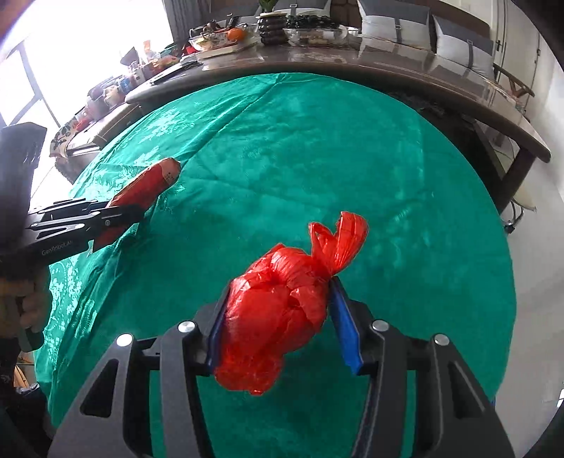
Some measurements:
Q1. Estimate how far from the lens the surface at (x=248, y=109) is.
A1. 285 millimeters

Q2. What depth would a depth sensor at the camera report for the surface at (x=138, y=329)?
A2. 128 millimeters

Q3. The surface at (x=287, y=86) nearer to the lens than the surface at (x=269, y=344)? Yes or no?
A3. no

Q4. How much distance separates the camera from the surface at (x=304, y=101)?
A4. 279 millimeters

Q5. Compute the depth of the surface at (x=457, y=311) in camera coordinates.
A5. 110 millimeters

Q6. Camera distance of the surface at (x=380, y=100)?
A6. 273 millimeters

